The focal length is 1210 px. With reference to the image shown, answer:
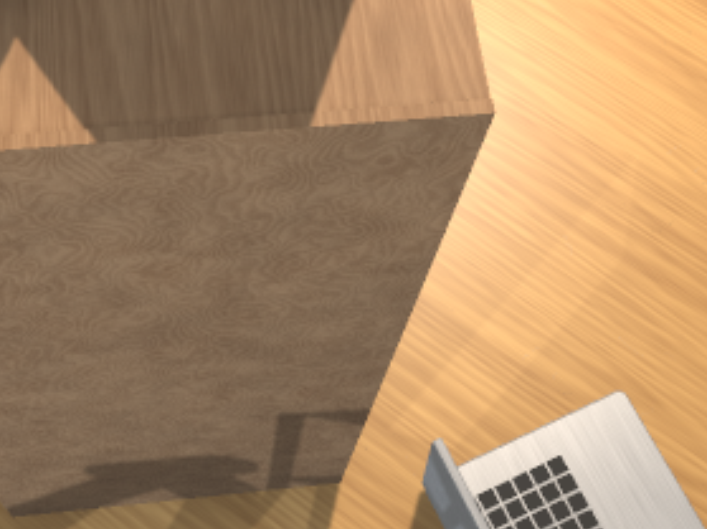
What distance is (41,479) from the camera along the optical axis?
982 mm

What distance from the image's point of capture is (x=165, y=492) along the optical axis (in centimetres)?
108.6

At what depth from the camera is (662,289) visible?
125.7 centimetres

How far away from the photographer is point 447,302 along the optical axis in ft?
4.028

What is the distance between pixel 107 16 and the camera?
50.3cm

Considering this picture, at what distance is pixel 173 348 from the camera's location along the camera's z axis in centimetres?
72.2
